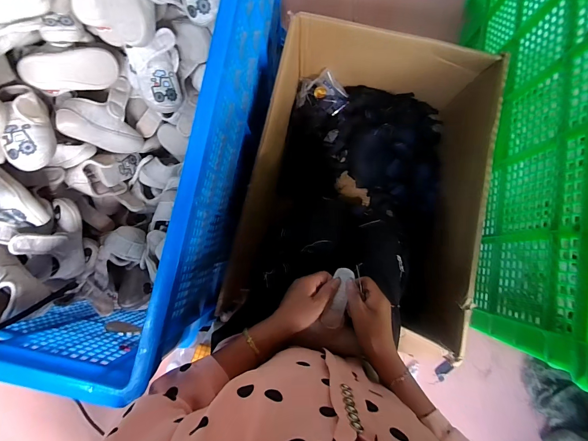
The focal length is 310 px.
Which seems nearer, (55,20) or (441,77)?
(55,20)

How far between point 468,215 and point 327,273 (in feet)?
1.266

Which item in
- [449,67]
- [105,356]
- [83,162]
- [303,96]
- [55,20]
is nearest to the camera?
[105,356]

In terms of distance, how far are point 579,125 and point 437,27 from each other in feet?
2.768

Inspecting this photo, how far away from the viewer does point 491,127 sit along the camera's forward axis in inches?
26.92

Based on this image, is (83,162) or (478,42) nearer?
(83,162)

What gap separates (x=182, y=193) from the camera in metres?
0.402

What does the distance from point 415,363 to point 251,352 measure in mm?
667

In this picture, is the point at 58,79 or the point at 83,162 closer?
the point at 58,79

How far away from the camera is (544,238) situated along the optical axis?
0.523 m

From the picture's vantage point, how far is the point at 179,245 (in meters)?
0.399

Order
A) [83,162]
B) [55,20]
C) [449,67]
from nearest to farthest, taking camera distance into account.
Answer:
[55,20] < [83,162] < [449,67]

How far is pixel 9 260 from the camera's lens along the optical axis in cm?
49.1

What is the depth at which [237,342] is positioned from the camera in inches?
17.15

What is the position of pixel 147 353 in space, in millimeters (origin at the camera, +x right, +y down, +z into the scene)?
(-181, 165, 382)

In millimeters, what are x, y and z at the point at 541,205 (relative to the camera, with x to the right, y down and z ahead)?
(425, -25, 547)

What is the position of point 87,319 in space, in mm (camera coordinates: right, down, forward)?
(-400, 192, 596)

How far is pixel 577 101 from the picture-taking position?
0.508 metres

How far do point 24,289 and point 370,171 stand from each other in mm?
825

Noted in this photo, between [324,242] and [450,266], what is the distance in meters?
0.398

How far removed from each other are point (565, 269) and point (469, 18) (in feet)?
2.672

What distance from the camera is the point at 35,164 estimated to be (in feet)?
1.686

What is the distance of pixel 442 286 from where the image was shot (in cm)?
78.8
